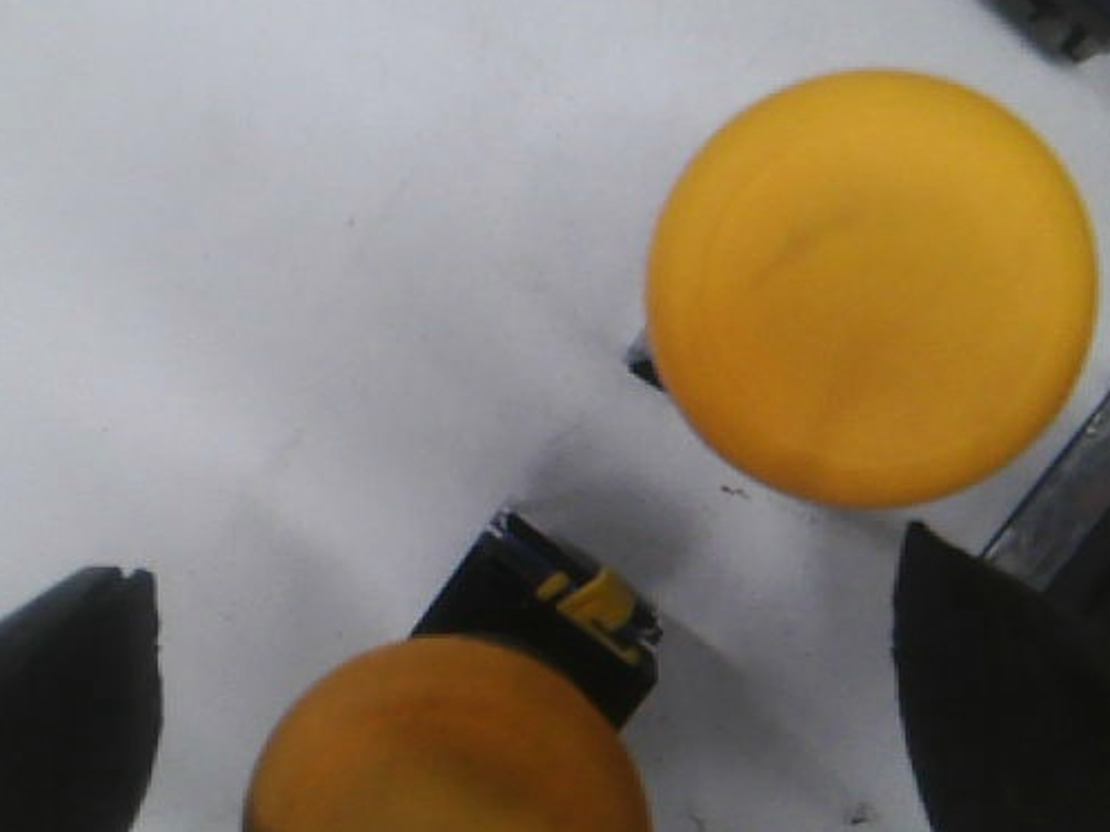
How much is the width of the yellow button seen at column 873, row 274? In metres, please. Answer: It's about 0.038 m across.
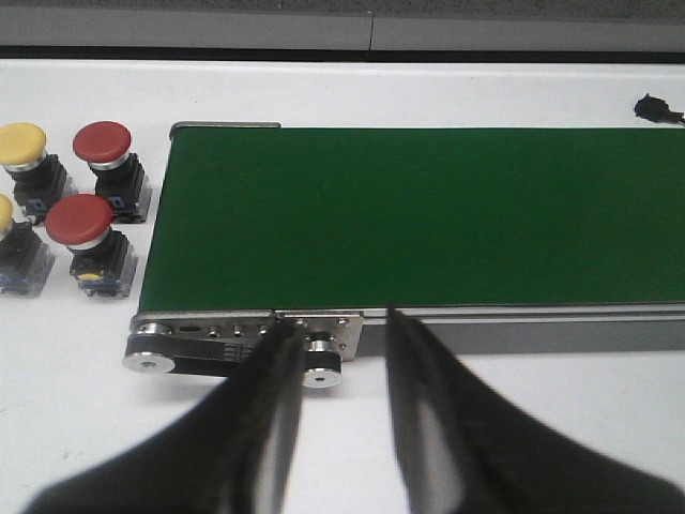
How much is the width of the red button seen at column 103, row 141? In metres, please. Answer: It's about 0.039 m across.
